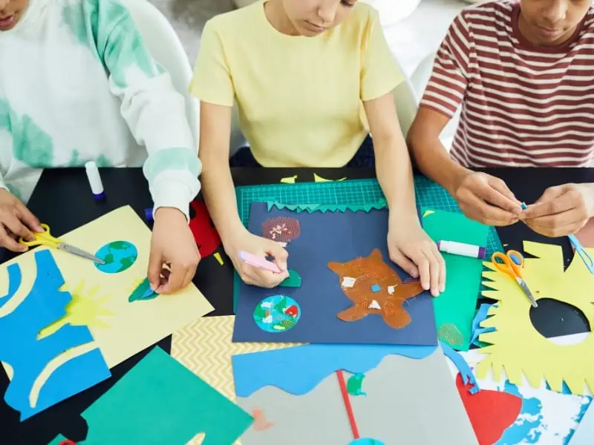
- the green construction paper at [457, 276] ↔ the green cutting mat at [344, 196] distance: 34 cm
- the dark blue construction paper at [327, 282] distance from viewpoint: 160 cm
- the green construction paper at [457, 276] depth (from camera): 162 cm
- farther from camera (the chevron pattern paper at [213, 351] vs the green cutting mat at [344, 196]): the green cutting mat
